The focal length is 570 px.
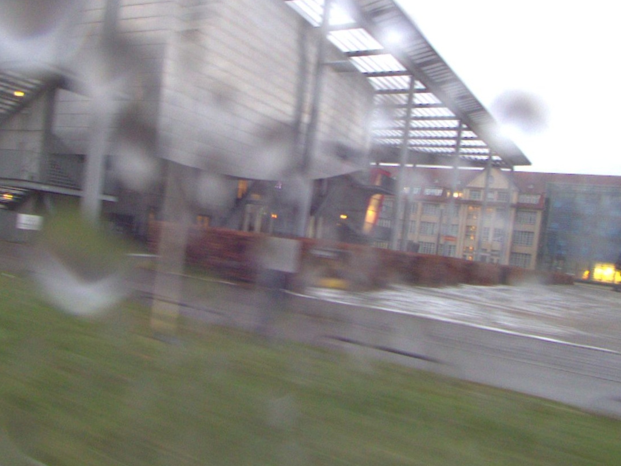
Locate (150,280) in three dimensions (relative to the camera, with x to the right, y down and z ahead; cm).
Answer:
(-383, 110, 1333)

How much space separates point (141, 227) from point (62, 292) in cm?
3578

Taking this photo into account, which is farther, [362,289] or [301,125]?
[362,289]

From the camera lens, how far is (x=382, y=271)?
19.0 meters

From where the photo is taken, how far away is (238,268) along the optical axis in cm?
1527

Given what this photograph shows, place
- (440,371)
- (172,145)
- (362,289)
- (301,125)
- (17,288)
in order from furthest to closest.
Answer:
1. (172,145)
2. (362,289)
3. (17,288)
4. (301,125)
5. (440,371)

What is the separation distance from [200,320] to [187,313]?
4.14 ft

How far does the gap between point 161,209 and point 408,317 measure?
121 feet

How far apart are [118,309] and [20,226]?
13364 mm

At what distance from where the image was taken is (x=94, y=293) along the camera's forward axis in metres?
9.53

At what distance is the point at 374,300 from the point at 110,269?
7049mm

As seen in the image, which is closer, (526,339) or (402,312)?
(526,339)

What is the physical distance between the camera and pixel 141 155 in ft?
82.7

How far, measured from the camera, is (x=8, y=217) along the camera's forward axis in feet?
64.6

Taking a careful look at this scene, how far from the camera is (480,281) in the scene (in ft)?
104

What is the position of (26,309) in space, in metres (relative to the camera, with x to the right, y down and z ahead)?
(-3.81, 0.99, 7.38)

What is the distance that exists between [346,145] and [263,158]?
21231 mm

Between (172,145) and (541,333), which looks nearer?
(541,333)

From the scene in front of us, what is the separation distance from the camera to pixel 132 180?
42.8 m

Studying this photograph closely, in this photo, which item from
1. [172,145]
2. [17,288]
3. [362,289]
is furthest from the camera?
[172,145]

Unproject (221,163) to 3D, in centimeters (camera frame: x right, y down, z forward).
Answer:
(-452, -340, 2857)

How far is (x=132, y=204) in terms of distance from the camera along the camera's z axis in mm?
43058

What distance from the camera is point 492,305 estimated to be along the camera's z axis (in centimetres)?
1901
